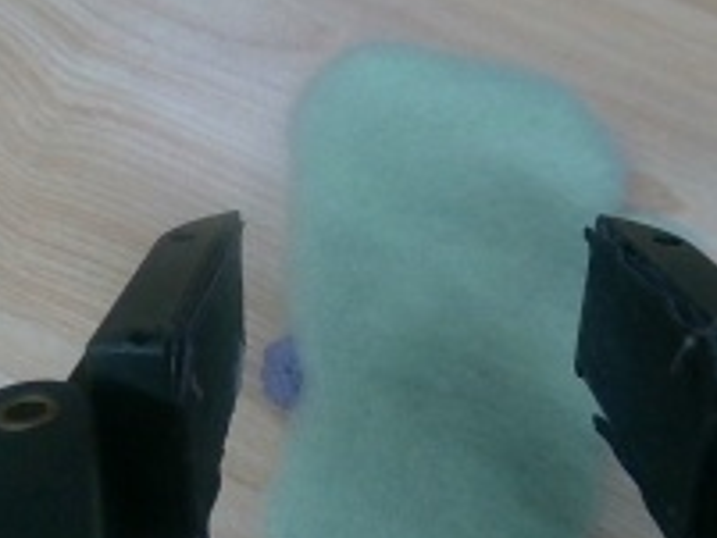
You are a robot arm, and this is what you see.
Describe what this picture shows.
A fuzzy, pale green fabric item lies on a light wood-grain surface between two black gripper jaws, with a small purple thing at its left edge.
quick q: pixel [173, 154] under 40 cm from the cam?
yep
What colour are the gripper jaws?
The gripper jaws are black.
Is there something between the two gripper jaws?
Yes, a soft-looking fabric item lies between them.
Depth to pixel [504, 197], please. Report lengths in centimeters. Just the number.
17.1
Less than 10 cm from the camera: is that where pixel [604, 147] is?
nope
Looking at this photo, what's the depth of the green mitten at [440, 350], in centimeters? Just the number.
16.4
